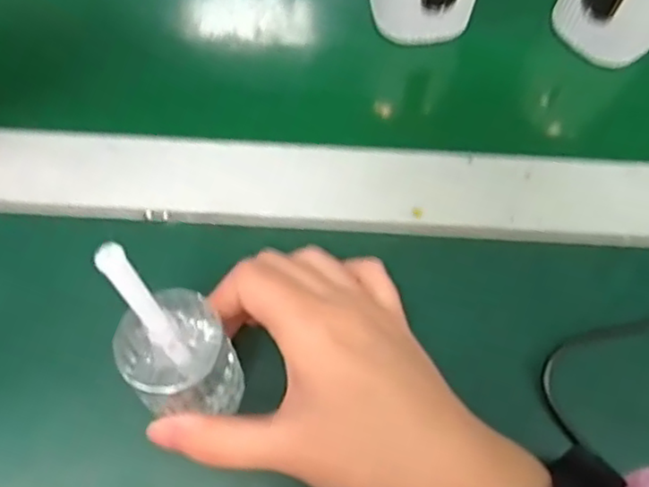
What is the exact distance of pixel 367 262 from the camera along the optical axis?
0.293 m

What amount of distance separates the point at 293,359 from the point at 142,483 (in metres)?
0.092

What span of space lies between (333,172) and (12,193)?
0.518 feet

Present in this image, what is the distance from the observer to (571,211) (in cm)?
32.1

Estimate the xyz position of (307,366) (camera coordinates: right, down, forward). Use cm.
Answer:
(-0.6, 4.4, 23.6)

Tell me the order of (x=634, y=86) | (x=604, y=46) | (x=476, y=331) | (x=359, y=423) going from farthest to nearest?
(x=634, y=86), (x=604, y=46), (x=476, y=331), (x=359, y=423)

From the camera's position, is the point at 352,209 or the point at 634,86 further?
the point at 634,86

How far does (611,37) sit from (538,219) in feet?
0.351

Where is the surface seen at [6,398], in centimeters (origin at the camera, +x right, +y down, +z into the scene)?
(-14.2, 6.9, 29.1)

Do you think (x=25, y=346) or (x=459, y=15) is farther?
(x=459, y=15)

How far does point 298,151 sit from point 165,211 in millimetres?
72

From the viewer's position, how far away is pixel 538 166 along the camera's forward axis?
0.328 meters

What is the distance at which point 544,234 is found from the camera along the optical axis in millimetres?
316

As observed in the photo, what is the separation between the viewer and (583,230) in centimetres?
31.7

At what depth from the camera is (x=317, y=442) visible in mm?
229

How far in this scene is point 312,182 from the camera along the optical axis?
324 millimetres

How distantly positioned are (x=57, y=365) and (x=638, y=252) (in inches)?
10.89

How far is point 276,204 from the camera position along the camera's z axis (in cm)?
32.1

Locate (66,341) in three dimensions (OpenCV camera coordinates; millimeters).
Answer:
(-119, 45, 300)

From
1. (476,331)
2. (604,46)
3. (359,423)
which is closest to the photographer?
(359,423)

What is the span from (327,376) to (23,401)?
148mm

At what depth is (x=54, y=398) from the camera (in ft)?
0.951
